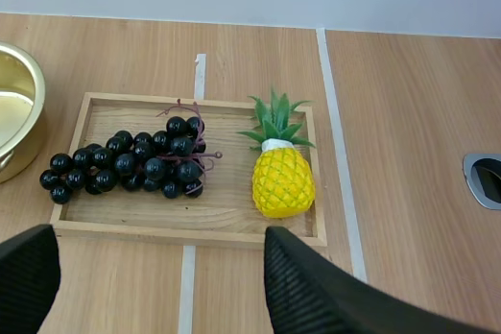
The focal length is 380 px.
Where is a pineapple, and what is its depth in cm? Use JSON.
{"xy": [282, 180], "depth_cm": 33.3}
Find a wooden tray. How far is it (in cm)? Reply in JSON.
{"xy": [225, 219], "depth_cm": 37.3}
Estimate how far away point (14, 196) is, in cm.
38.9
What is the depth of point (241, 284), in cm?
35.1
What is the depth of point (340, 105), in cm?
45.6
